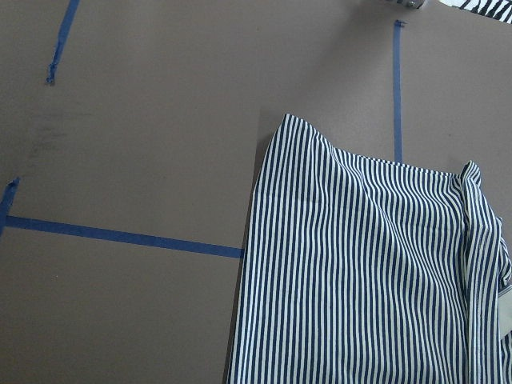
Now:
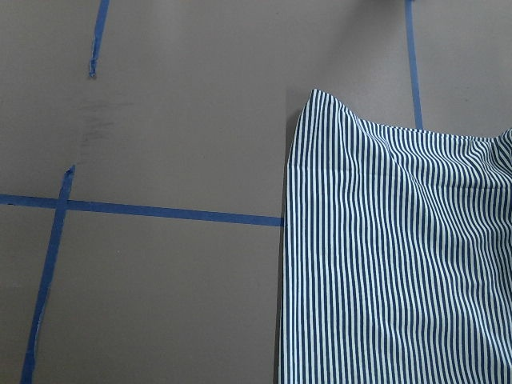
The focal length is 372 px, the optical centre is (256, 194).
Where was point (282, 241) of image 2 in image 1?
[240, 274]
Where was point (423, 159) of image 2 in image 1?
[398, 195]
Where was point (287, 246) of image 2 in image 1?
[245, 281]
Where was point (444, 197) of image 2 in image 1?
[418, 237]
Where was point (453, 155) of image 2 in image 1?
[431, 192]
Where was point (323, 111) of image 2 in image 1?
[296, 138]
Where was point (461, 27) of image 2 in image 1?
[450, 58]
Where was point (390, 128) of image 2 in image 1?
[367, 159]
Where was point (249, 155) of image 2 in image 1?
[213, 179]
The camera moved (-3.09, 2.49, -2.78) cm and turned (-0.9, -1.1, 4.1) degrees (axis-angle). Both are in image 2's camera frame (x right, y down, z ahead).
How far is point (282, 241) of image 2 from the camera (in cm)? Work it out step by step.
Match in image 1: (240, 274)
Lens distortion: small
With the camera's turn undone = (240, 274) rotated by (0.9, 1.1, -4.1) degrees = (253, 269)
Parallax in x = 253 - 282 = -29 px
Pixels from centre = 253 - 256 = -3 px
Depth = (focal length × move right - pixels from centre × move ahead) / parallax = (372 × (-3.09) - (-3) × (-2.78)) / (-29) = (-1149.48 - 8.34) / (-29) = -1157.82 / (-29) = 39.9 cm
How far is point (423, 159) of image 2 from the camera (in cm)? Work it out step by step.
Match in image 1: (398, 195)
Lens distortion: small
With the camera's turn undone = (398, 195) rotated by (0.9, 1.1, -4.1) degrees = (406, 179)
Parallax in y = 179 - 159 = 20 px
Pixels from centre = 179 - 194 = -15 px
Depth = (focal length × move down - pixels from centre × move ahead) / parallax = (372 × 2.49 - (-15) × (-2.78)) / 20 = (926.28 - 41.7) / 20 = 884.58 / 20 = 44.2 cm
